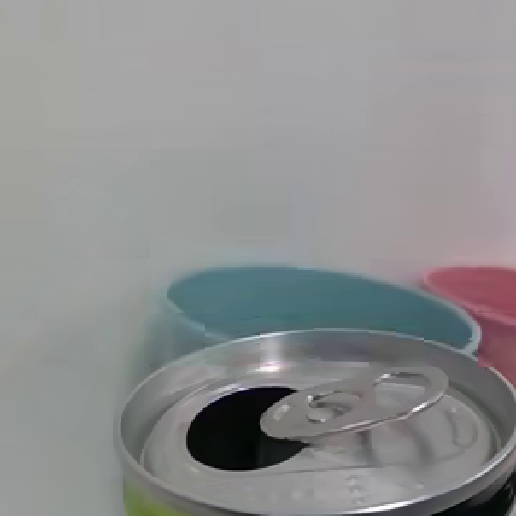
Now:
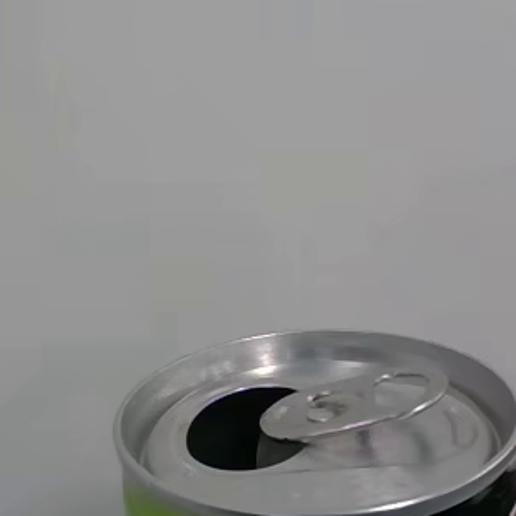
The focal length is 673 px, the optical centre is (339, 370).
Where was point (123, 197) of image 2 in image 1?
out of view
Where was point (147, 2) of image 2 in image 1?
out of view
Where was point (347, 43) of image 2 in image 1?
out of view
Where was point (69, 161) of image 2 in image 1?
out of view
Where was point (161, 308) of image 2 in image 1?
[243, 3]
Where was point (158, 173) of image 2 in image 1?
out of view
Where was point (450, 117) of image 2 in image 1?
out of view
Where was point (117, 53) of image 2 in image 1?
out of view
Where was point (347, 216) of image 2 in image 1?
out of view
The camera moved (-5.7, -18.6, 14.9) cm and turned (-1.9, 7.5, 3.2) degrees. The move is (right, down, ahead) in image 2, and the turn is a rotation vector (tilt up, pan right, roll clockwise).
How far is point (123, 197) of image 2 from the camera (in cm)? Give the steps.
Same point in image 1: out of view, so can't triangulate
Estimated depth ≈ 17.3 cm
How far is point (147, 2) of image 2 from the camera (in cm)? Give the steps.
Same point in image 1: out of view, so can't triangulate
Estimated depth ≈ 15.9 cm
